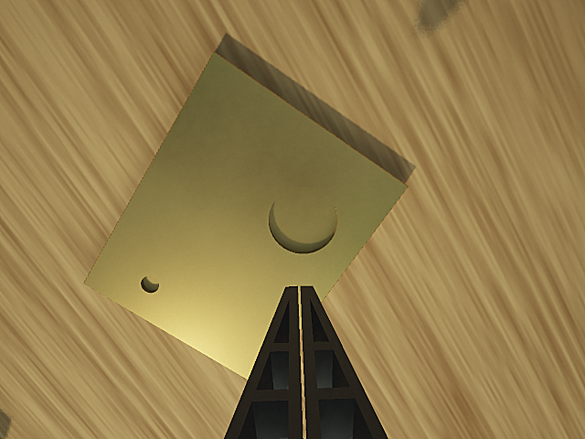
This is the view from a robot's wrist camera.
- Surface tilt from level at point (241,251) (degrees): 0
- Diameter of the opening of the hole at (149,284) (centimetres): 1.1
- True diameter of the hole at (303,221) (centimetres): 3.9
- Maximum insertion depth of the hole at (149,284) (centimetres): 0.4
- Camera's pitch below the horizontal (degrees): 77
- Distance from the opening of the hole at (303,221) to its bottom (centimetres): 0.4
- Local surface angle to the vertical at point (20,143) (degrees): 90
